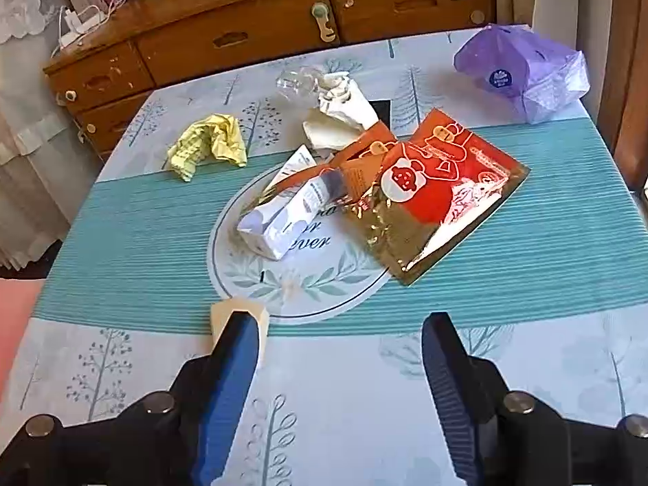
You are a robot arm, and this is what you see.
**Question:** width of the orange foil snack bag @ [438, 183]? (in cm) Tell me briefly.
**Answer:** The orange foil snack bag @ [438, 183] is roughly 10.2 centimetres across.

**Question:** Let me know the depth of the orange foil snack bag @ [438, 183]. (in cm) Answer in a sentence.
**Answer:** In this image, the depth of the orange foil snack bag @ [438, 183] is roughly 36.4 centimetres.

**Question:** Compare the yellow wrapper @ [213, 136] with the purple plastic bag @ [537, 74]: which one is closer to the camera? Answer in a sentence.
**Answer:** Weighing the yellow wrapper @ [213, 136] against the purple plastic bag @ [537, 74] for camera distance, the nearer is the purple plastic bag.

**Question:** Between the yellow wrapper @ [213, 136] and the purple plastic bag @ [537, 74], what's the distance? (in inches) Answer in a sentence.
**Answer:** The yellow wrapper @ [213, 136] and the purple plastic bag @ [537, 74] sit about 14.4 inches from each other.

